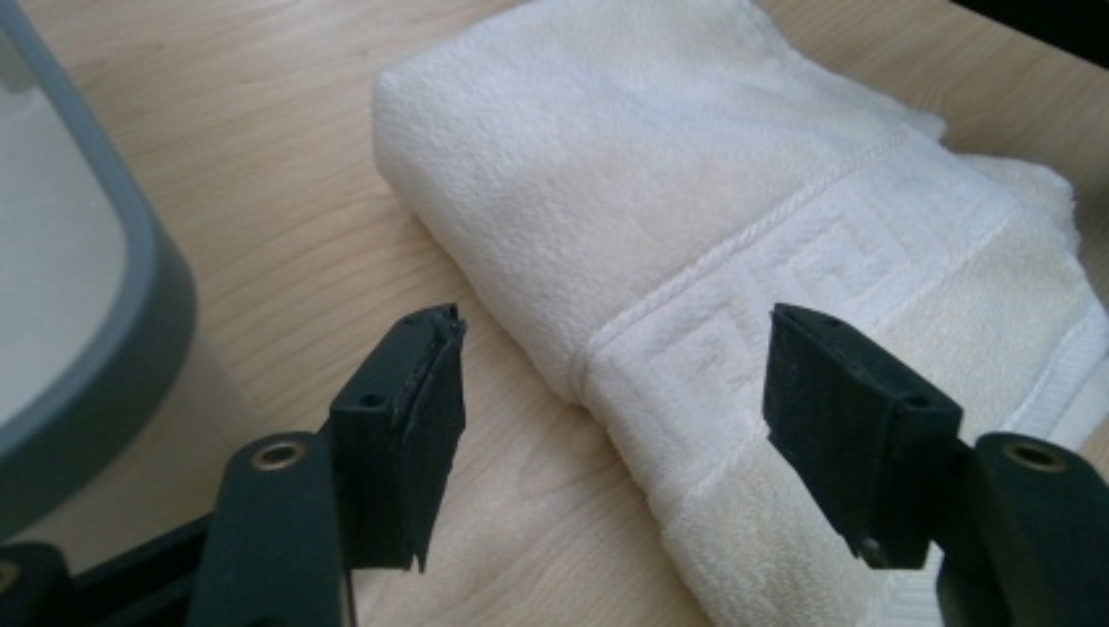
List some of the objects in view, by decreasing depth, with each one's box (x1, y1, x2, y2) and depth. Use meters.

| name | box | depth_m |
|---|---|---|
| white towel | [374, 0, 1109, 624] | 0.161 |
| white plastic container | [0, 0, 262, 572] | 0.083 |

